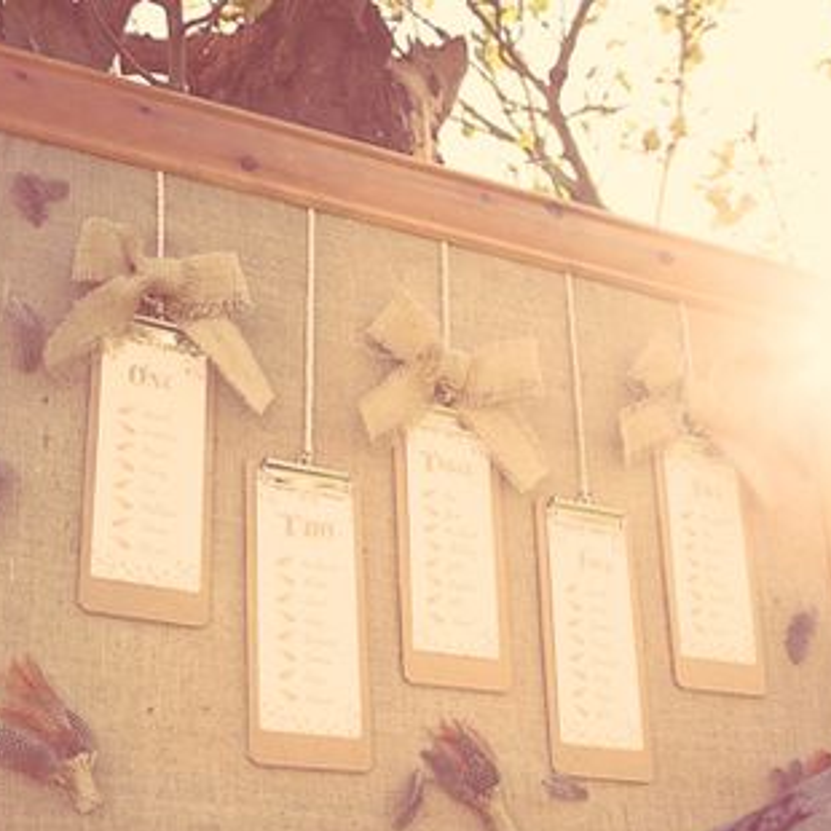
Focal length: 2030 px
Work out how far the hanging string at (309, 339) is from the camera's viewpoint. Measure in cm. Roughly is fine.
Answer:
157 cm
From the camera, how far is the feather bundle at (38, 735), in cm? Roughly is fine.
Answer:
135 cm
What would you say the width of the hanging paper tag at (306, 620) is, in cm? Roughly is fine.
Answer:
8 cm
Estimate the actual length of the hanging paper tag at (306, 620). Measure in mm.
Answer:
222 mm
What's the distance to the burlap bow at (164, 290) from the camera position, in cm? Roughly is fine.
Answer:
151 cm
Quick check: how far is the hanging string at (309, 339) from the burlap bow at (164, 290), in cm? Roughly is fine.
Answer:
13 cm
